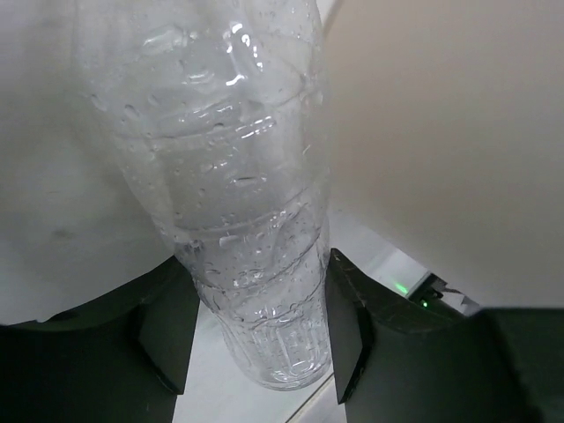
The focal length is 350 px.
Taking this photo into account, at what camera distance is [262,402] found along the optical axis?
0.303 m

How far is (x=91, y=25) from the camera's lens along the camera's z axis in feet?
0.299

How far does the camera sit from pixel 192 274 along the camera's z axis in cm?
12.7

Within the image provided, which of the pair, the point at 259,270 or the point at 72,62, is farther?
the point at 259,270

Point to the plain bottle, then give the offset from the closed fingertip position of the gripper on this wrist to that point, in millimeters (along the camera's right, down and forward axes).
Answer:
(238,177), offset (-6, -28, -41)

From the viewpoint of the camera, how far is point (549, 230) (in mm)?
104

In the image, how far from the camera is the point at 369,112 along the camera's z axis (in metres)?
0.141

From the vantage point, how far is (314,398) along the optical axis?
1.289 ft

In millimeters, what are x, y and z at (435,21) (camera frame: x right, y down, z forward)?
(53, -64, 114)

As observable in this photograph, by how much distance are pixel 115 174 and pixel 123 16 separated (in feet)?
0.161

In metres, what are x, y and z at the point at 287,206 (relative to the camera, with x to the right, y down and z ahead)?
(0.004, -0.003, 0.118)

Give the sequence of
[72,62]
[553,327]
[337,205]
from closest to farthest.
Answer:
[553,327], [72,62], [337,205]

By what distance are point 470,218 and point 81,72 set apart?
132 millimetres

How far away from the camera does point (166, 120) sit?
9.8cm

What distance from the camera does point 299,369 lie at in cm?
16.6

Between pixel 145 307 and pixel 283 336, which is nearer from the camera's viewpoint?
pixel 145 307
